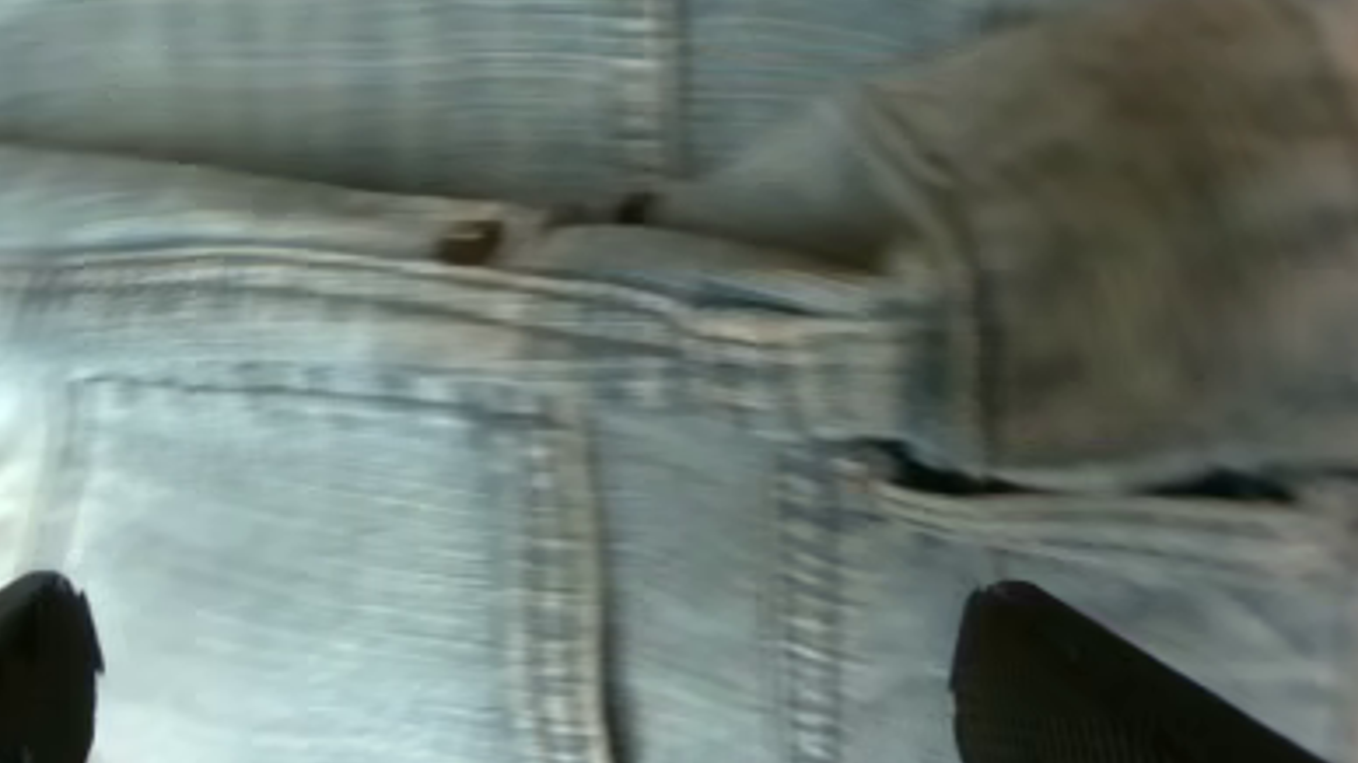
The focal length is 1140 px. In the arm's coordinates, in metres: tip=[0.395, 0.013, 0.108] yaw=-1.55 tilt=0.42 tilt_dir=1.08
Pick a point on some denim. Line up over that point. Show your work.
Denim: pixel (715, 138)
Going straight down, the gripper lands at: (741, 317)
Gap right in the image ≈ -0.009 m
Gap up in the image ≈ 0.025 m
Image right, in the arm's axes = (cos(yaw), sin(yaw)) = (cos(-1.55), sin(-1.55)) = (0.021, -1.000)
Image up, in the arm's axes = (-sin(yaw), cos(yaw)) = (1.000, 0.021)
Move = gap right * image right + gap up * image up = -0.009 * (0.021, -1.000) + 0.025 * (1.000, 0.021) = (0.025, 0.010) m
New position = tip + move = (0.395, 0.013) + (0.025, 0.010) = (0.420, 0.023) m
Distance to move = sqrt(0.025^2 + 0.010^2) = 0.027 m
Lined up to begin with (within 0.02 m)? 0.027 >= 0.02, so no
